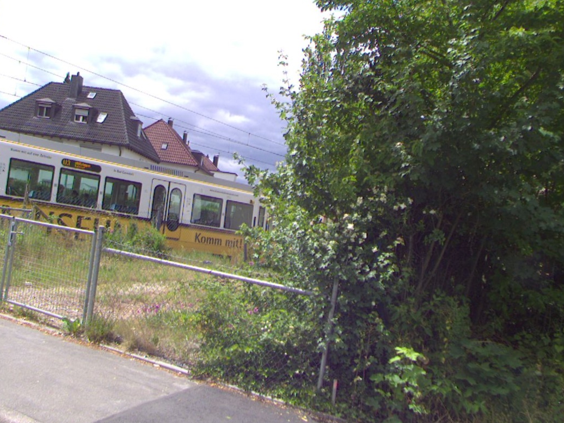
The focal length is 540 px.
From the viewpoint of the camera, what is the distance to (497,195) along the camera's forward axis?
4.28m

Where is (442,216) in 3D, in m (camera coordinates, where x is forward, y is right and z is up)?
(4.61, 1.31, -0.04)

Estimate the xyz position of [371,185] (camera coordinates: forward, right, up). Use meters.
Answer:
(4.79, 0.77, 0.22)

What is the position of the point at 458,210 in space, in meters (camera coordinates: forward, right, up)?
(4.84, 1.50, 0.00)

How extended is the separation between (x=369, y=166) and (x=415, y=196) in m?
0.45

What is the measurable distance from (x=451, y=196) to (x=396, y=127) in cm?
98

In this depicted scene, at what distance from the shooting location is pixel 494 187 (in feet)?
15.5

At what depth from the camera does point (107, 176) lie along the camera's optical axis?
18.9 m

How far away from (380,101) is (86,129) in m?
38.7

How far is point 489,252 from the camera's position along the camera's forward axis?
581cm

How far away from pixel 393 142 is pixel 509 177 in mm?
1044

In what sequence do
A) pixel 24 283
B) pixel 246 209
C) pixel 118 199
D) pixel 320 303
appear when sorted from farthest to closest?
pixel 246 209
pixel 118 199
pixel 24 283
pixel 320 303

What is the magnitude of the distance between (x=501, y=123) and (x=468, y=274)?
145cm

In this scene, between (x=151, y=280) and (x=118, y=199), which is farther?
(x=118, y=199)

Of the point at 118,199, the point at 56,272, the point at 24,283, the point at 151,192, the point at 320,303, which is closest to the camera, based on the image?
the point at 320,303

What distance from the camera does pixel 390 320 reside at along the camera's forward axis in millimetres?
4583

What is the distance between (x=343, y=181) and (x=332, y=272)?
1.10 m

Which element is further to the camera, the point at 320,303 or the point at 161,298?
the point at 161,298

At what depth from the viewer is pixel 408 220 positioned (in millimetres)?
4410

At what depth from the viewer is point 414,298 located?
15.7 feet

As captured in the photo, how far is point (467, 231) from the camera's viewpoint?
4.79 meters

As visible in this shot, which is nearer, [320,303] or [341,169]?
[320,303]

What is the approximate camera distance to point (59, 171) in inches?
786
